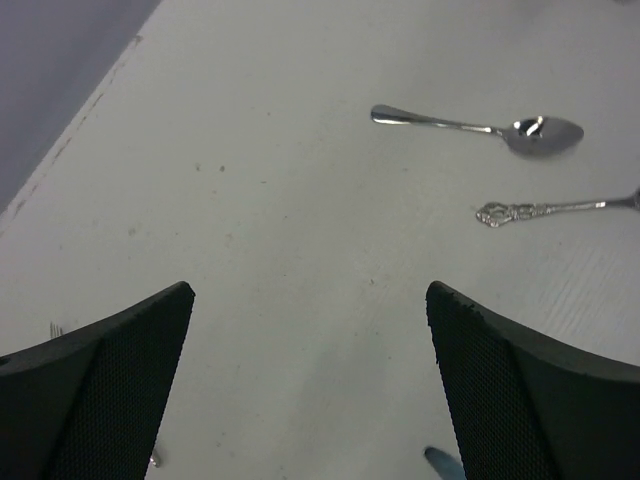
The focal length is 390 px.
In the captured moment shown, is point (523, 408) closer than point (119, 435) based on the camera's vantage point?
Yes

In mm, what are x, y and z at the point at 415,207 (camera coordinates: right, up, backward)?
(74, 30, -325)

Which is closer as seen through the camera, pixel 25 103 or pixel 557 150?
pixel 557 150

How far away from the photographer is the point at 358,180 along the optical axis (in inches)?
13.47

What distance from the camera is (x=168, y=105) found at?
0.412 m

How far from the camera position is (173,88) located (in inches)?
16.42

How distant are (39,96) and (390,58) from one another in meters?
0.391

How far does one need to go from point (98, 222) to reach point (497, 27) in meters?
0.427

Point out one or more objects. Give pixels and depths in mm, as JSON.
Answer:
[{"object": "ornate-handled spoon", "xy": [550, 208], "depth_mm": 301}, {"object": "plain spoon", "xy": [481, 129], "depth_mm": 330}]

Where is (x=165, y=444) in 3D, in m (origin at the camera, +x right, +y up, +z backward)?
(-0.131, -0.164, -0.315)

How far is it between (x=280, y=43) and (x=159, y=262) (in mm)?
253

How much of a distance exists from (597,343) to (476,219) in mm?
121

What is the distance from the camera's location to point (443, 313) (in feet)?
0.426

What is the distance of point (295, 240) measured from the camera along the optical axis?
340 mm

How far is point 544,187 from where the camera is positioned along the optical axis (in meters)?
0.306

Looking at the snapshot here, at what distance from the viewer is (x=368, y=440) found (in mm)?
284

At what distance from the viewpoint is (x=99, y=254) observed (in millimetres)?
380

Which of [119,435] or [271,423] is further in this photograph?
[271,423]
